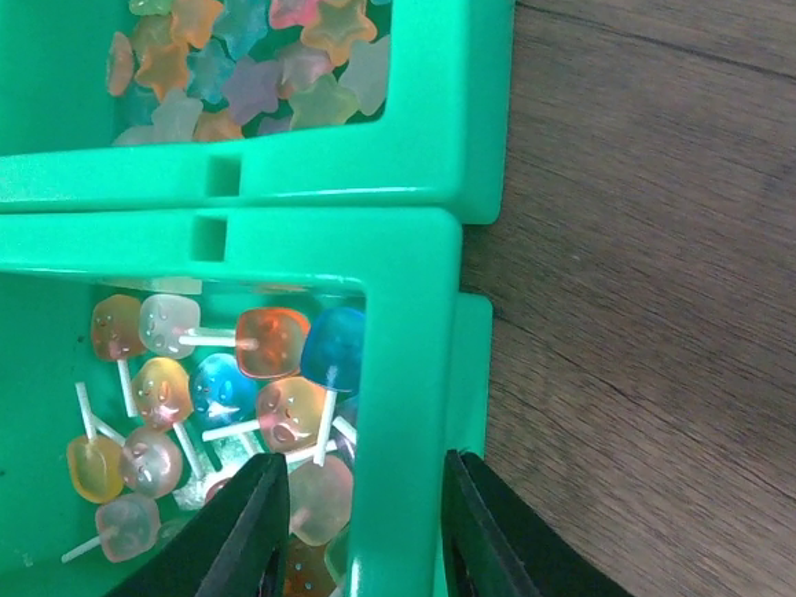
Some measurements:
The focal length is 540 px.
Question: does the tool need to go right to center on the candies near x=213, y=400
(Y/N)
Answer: N.

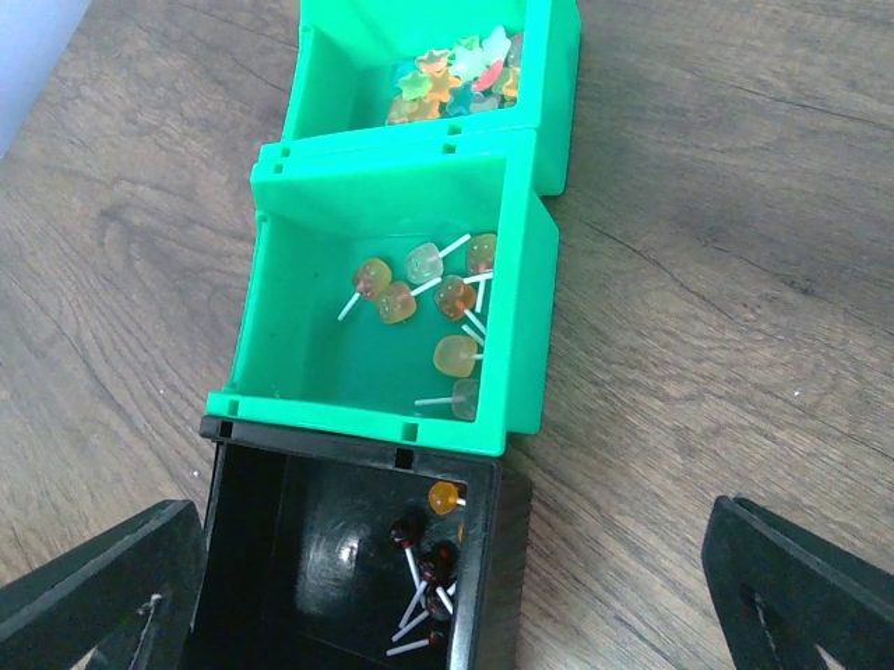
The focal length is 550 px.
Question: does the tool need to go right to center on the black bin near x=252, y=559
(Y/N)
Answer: N.

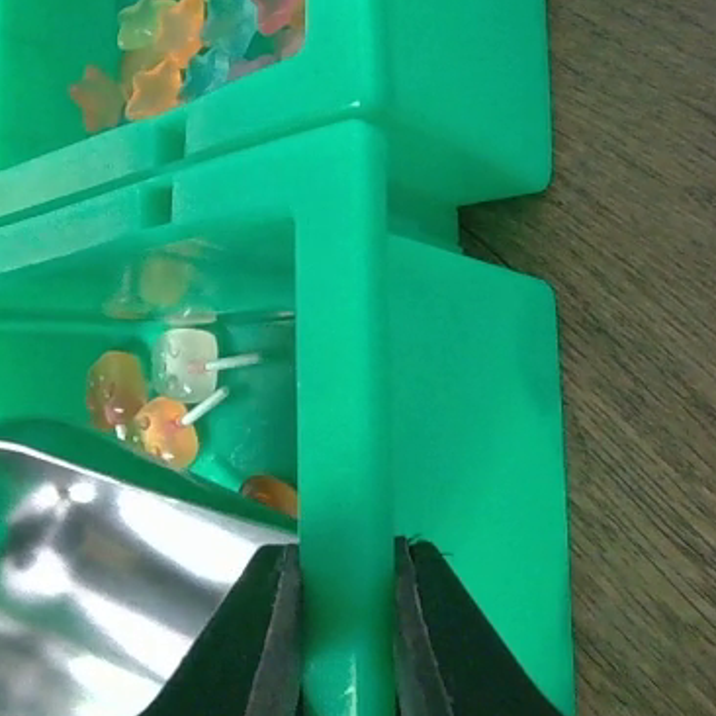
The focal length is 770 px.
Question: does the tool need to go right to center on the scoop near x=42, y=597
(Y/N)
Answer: N.

